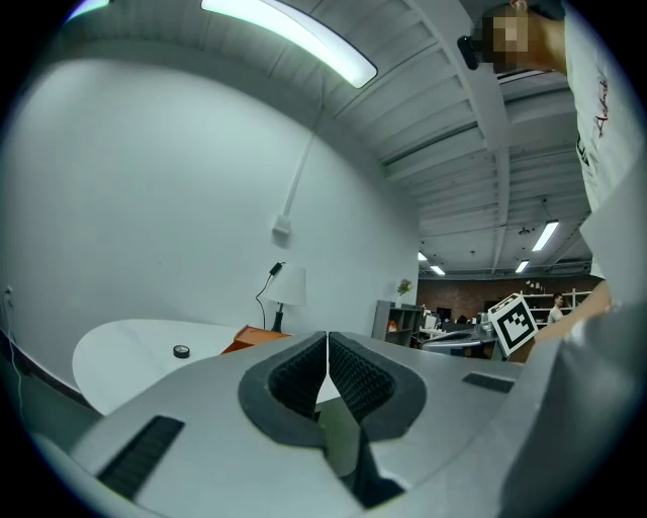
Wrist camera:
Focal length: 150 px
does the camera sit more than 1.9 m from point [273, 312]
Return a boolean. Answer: False
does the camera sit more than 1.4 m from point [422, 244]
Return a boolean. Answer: True
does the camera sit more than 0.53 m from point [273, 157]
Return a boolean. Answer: True
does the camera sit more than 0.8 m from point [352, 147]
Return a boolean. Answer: True
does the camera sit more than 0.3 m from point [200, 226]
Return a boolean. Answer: True
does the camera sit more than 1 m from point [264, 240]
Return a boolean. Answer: False
